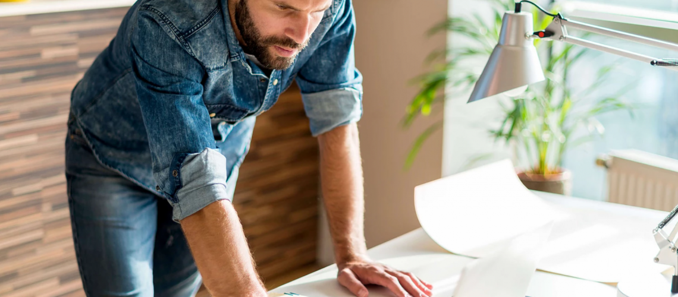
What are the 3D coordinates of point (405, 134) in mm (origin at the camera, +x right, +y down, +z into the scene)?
(261, -55, 2633)

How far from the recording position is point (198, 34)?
1.08 metres

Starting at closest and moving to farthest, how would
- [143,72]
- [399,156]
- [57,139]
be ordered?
1. [143,72]
2. [57,139]
3. [399,156]

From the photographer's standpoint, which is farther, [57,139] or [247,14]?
[57,139]

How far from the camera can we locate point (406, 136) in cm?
263

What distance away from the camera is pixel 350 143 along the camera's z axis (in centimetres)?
149

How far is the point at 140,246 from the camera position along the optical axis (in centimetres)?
139

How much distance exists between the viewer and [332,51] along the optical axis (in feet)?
4.56

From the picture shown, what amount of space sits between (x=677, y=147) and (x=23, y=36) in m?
2.46

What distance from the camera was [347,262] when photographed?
1314 mm

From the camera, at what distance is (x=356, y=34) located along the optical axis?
105 inches

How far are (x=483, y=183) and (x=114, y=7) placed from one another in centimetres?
137

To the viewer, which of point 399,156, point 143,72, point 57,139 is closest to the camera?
point 143,72

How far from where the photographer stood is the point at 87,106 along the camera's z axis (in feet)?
4.54

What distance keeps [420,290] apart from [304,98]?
496mm

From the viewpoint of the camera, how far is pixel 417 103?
7.19ft

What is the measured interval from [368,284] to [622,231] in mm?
620

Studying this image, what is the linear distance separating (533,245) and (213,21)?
77 centimetres

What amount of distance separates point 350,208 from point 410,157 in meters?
0.90

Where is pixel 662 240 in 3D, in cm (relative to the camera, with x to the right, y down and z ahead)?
(52, 15, 107)

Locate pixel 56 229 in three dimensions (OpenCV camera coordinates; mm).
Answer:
(-946, 271, 2238)

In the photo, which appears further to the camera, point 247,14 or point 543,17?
point 543,17

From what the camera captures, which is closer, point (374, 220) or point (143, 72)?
point (143, 72)
